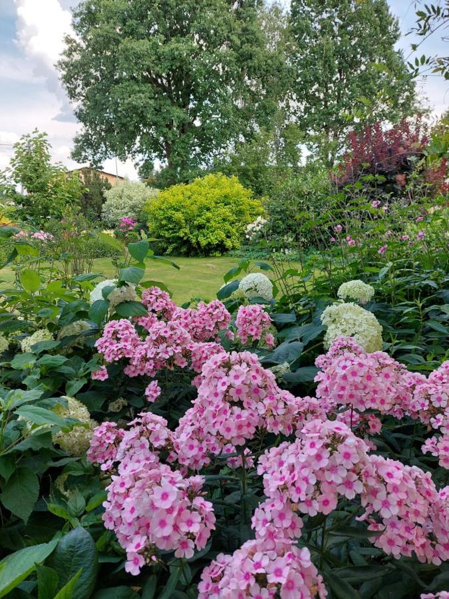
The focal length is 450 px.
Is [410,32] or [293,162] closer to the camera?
[410,32]

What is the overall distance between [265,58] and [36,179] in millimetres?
11221

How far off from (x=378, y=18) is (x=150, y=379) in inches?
905

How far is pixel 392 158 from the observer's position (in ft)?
26.5

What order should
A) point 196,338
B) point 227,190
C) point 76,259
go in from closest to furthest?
point 196,338 → point 76,259 → point 227,190

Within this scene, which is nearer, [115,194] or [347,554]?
[347,554]

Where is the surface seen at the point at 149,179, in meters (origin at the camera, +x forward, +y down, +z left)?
(18.97, -5.07, 3.15)

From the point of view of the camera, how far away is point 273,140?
1812 centimetres

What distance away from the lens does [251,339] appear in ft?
5.39

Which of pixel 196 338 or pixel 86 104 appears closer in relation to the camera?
pixel 196 338

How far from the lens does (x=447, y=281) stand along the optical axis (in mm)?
2529

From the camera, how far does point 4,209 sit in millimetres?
2781

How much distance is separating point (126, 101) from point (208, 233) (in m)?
7.70

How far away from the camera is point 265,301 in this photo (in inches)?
81.7

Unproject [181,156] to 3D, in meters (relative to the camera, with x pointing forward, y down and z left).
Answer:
(16.97, -5.41, 1.61)

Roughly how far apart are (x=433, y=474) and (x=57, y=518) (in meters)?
0.92

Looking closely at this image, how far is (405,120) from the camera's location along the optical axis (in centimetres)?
868

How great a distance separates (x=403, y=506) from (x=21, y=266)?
299cm

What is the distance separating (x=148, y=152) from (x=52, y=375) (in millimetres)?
17327

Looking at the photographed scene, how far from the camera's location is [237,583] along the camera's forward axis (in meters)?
0.57

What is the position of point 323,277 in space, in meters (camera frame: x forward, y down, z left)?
(2.70, -0.13, -0.60)

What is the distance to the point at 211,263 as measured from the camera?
9391 millimetres

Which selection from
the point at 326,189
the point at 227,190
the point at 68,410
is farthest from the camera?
the point at 227,190
